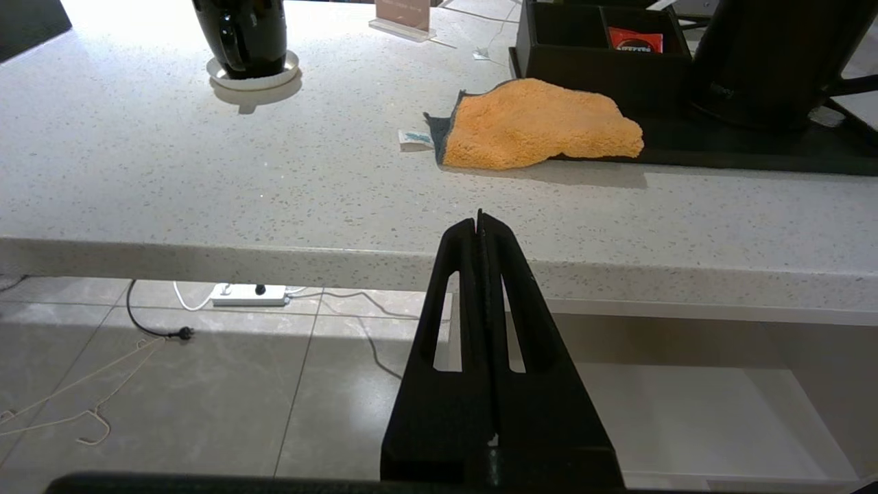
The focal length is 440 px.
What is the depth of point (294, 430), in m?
1.159
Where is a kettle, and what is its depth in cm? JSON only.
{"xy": [771, 58], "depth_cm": 40.9}
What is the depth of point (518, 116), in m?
0.391
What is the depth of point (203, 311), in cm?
137.7
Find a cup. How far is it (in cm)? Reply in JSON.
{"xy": [241, 31], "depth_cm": 44.1}
